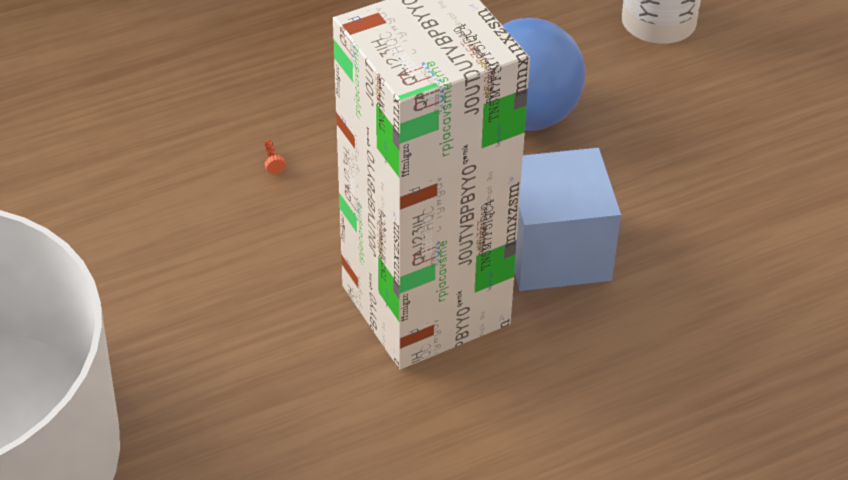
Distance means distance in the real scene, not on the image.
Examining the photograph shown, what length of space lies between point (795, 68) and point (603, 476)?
0.34m

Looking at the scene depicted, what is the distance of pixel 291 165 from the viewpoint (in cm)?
101.0

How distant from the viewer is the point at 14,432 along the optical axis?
86.8 cm

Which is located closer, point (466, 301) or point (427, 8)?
point (427, 8)

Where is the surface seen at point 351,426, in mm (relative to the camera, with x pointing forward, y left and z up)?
(878, 37, -96)

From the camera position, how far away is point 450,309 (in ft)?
2.92

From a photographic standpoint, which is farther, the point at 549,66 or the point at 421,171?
the point at 549,66

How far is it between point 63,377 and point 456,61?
0.28m

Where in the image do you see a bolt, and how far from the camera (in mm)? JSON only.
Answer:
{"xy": [274, 159], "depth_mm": 996}

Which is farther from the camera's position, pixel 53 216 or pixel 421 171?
pixel 53 216

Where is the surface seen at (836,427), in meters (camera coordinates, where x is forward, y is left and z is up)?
(0.881, -0.213, -0.097)

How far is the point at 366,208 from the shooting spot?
859mm

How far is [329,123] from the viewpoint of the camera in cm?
103.5

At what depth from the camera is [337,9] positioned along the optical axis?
43.70 inches

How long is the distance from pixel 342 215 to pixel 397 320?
0.07 meters

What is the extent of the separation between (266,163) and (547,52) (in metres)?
0.18

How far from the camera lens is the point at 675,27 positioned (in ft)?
3.55

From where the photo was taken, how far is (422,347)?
90.0 centimetres
